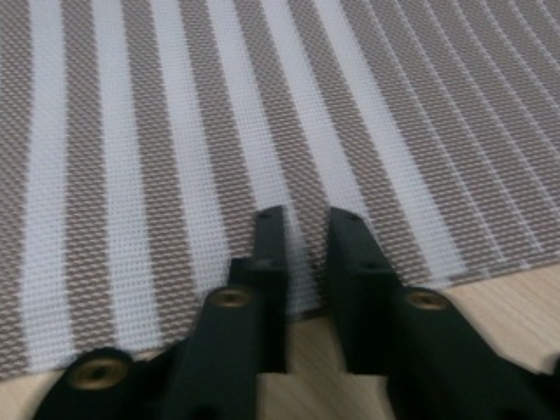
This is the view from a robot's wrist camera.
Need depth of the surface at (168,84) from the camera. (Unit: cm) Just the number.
14.3

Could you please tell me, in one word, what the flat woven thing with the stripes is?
Placemat

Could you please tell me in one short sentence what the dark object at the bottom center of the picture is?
It is a two-fingered robot gripper.

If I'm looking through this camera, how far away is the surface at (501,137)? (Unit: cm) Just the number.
14.0

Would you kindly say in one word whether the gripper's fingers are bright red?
Black

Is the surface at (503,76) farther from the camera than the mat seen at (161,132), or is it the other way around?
surface at (503,76)

